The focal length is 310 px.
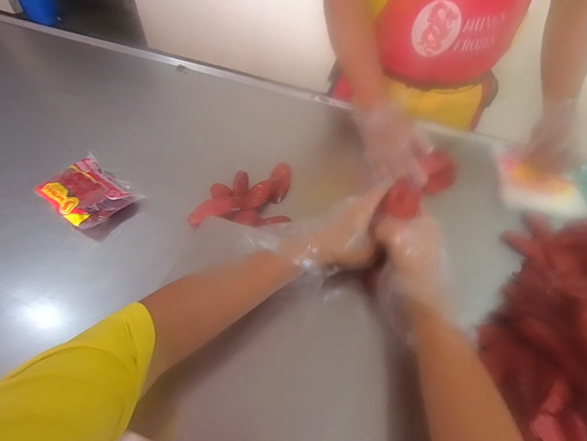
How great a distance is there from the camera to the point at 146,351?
0.764 feet

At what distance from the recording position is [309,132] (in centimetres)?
108.3

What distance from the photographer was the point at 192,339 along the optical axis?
0.894ft

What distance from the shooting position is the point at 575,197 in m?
0.664

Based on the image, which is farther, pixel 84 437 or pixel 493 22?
pixel 493 22

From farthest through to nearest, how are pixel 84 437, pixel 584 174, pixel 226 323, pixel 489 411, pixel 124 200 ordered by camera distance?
pixel 584 174
pixel 124 200
pixel 226 323
pixel 489 411
pixel 84 437

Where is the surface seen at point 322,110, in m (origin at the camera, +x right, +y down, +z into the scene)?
(0.100, -0.371, 1.048)

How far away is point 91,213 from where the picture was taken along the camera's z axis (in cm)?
52.0

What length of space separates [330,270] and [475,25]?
2.066 ft

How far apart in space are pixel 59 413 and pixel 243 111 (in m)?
0.986

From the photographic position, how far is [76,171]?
0.565 meters

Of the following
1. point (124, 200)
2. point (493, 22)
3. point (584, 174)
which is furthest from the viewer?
point (584, 174)

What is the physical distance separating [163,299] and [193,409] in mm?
169

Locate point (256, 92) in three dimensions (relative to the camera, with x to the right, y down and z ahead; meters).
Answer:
(-0.122, -0.418, 1.013)

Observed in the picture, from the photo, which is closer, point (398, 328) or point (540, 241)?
point (398, 328)

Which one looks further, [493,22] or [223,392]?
[493,22]

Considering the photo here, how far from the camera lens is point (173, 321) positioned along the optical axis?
25.7cm

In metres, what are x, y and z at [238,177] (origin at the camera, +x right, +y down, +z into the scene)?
(-0.106, -0.083, 0.597)

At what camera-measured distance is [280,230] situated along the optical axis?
35.5 cm

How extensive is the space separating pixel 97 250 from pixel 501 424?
0.566 metres

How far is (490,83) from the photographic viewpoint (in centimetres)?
78.9

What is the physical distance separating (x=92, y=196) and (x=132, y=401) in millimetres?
419

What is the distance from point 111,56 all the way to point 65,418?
120.3cm
